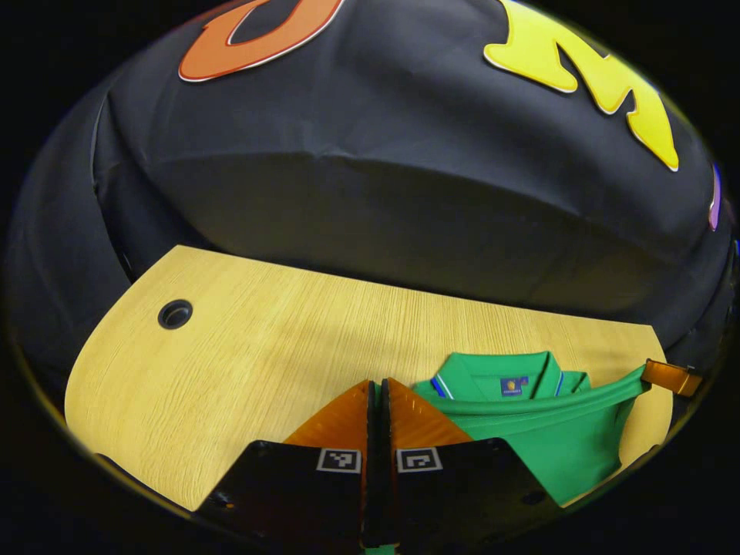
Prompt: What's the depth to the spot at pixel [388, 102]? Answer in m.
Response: roughly 0.174 m

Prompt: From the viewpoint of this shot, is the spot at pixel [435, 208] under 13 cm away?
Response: no

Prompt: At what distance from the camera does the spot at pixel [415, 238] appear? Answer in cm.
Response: roughly 27.3 cm

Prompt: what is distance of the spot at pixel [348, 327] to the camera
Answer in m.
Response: roughly 0.267 m

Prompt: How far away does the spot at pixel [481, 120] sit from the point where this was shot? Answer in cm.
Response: roughly 16.6 cm

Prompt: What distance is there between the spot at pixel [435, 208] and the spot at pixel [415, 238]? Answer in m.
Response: roughly 0.048 m

